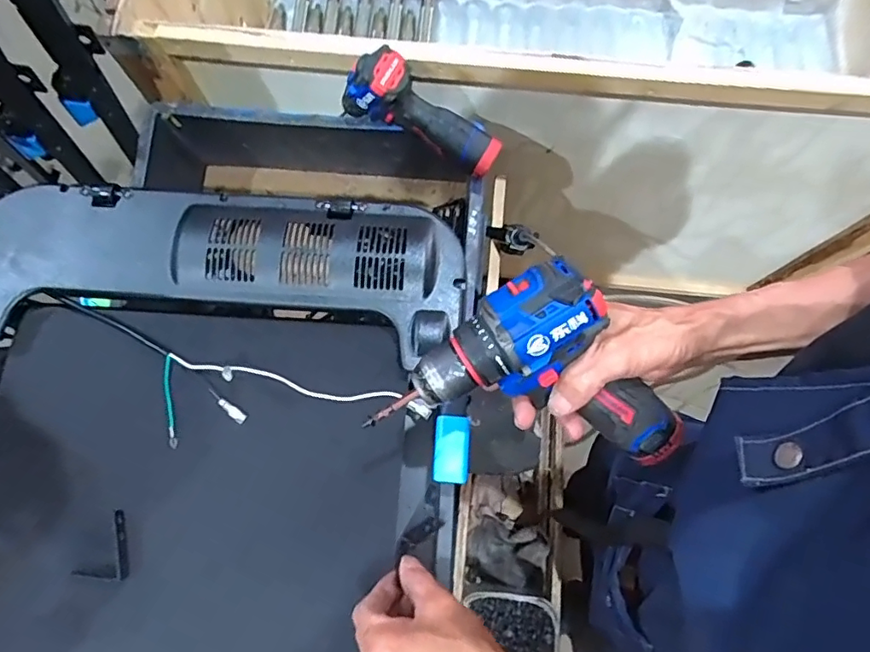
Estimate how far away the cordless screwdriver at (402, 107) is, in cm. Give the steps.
Edge pixels: (350, 71), (502, 145)
Actual size across the view ≈ 21.6 cm
Size in the image = √((502 - 350)² + (145 - 71)²) = 169 px
Focal length ≈ 540 px
Distance = focal length · actual size / size in the image = 540 · 21.6 / 169 = 69.0 cm
